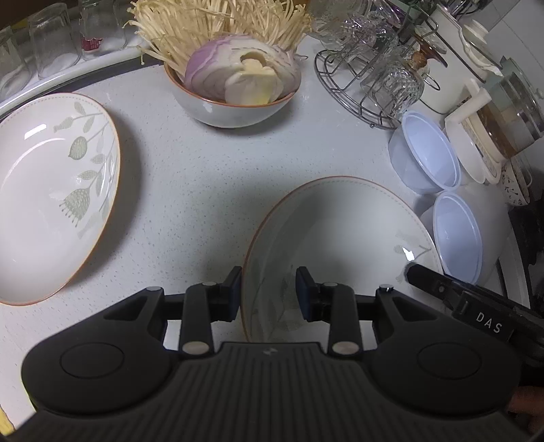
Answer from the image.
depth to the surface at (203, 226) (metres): 0.195
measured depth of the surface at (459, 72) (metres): 0.301
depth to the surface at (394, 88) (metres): 0.243
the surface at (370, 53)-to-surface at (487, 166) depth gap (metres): 0.107
